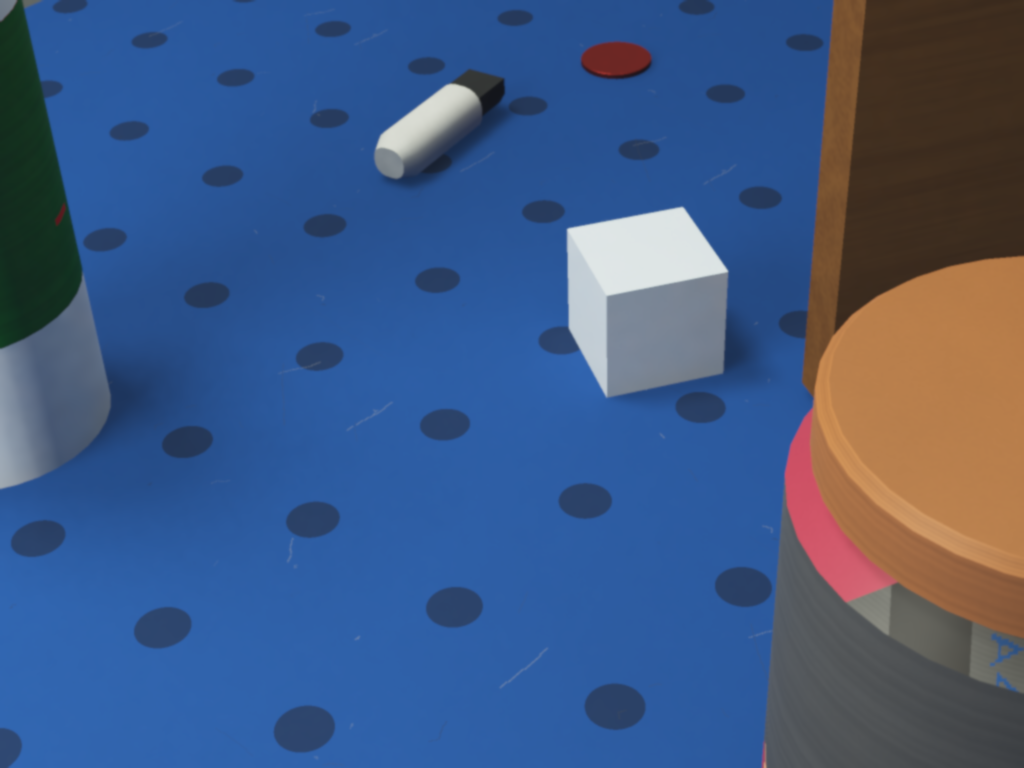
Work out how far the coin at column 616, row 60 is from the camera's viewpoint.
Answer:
23 inches
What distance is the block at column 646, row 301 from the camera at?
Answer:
17 inches
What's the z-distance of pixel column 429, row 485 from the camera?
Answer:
17 inches
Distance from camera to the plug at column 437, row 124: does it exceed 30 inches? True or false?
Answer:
False
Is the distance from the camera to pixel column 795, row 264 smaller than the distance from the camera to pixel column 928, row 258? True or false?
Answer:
False
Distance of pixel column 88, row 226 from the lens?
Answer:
21 inches
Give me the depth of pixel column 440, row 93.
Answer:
22 inches
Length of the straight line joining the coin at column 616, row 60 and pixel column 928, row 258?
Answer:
8 inches
